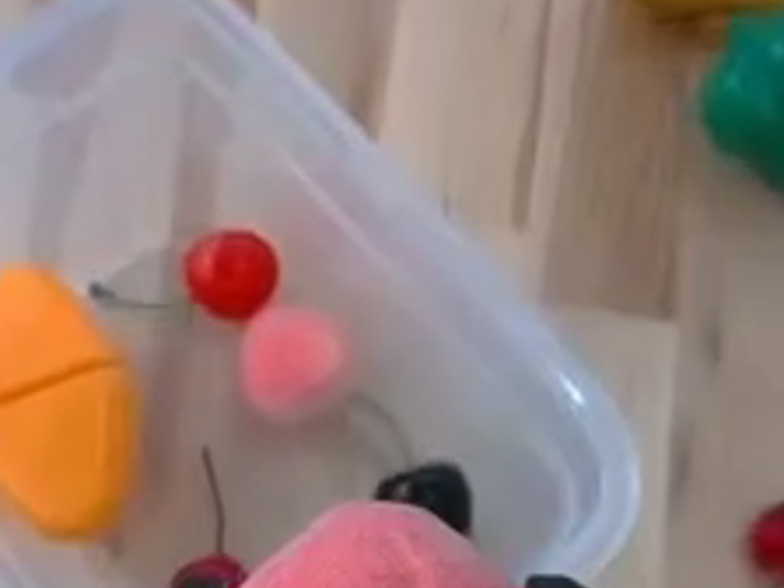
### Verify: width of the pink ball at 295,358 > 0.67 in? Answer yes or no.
yes

